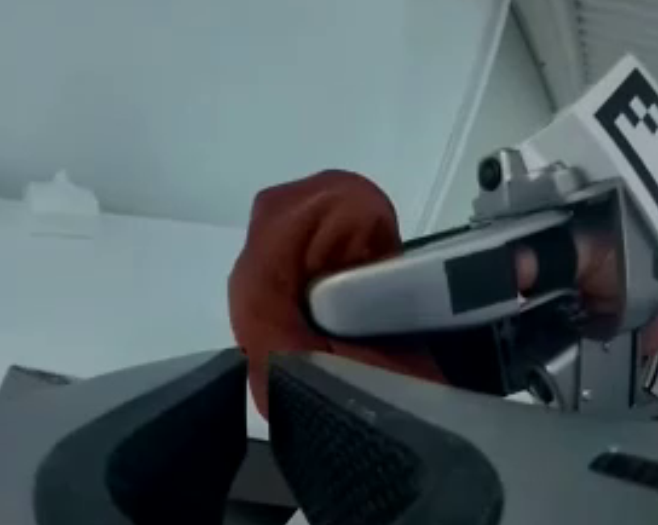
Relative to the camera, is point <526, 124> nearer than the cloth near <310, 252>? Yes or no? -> no
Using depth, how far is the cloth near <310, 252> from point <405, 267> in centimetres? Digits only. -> 3.8
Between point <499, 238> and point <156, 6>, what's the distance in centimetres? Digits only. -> 66.7
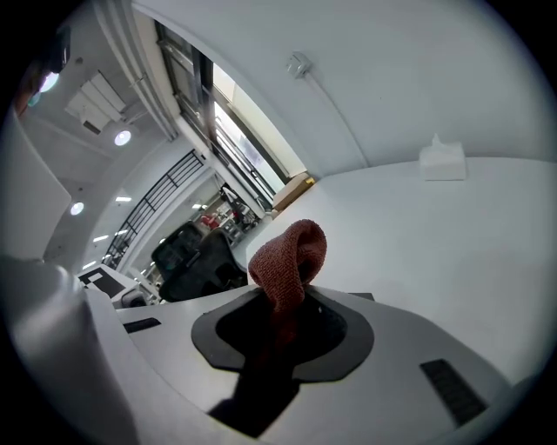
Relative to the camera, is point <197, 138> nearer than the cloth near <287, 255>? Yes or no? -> no
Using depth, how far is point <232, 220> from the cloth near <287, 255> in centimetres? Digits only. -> 396.8
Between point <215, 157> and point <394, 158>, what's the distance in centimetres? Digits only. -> 432.7
